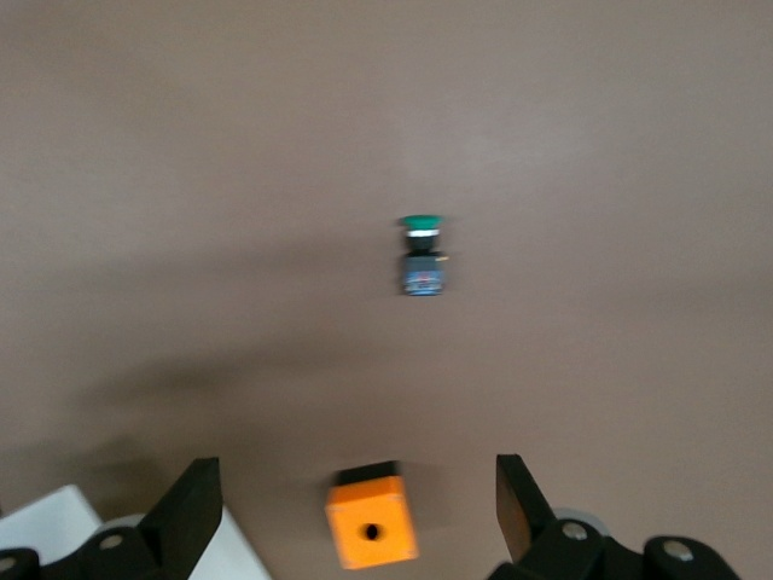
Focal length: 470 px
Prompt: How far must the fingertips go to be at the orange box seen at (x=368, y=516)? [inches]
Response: 14.1 inches

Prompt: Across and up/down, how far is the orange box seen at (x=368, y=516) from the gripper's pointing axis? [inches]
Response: left 0.3 inches, then down 8.1 inches

